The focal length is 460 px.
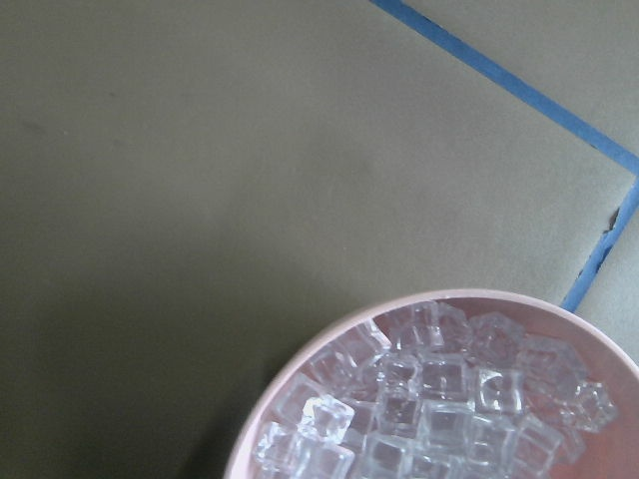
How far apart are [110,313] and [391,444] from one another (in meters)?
0.178

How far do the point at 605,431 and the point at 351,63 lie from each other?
0.803 feet

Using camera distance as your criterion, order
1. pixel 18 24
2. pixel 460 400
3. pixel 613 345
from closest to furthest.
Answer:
pixel 613 345 → pixel 460 400 → pixel 18 24

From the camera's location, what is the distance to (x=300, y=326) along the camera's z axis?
0.286 meters

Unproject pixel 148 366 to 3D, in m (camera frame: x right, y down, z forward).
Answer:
(-0.105, 0.078, 0.280)

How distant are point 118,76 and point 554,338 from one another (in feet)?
0.914

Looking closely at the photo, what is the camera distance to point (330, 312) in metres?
0.287

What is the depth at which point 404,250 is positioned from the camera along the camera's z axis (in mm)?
289

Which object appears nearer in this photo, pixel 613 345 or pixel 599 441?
pixel 613 345

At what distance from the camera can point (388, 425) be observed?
234 millimetres

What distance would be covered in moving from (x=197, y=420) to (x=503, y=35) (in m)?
0.305

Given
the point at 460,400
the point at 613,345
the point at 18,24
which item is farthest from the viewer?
the point at 18,24

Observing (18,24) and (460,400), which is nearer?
(460,400)

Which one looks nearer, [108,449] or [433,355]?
[433,355]

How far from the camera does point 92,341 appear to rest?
277mm

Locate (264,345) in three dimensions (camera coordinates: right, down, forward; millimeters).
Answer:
(-35, 67, 285)

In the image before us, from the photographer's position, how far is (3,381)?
0.275 metres

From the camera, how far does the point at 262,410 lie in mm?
186

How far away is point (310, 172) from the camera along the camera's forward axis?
28.2 cm

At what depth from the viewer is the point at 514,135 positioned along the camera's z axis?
290 millimetres

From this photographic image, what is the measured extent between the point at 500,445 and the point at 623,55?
0.251m

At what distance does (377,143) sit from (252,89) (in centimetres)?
8.3

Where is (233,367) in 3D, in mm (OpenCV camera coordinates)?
(-54, 80, 284)
